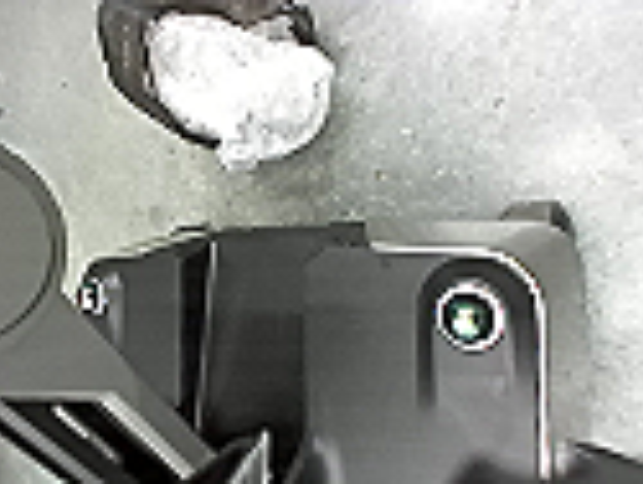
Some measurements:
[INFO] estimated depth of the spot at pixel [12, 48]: 50.2 in.
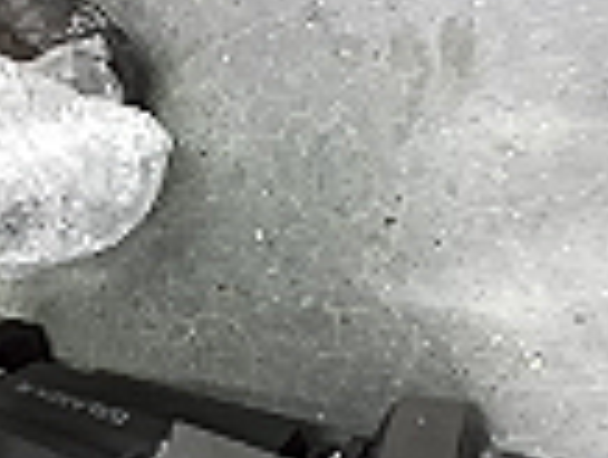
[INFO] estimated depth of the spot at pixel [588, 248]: 15.1 in.
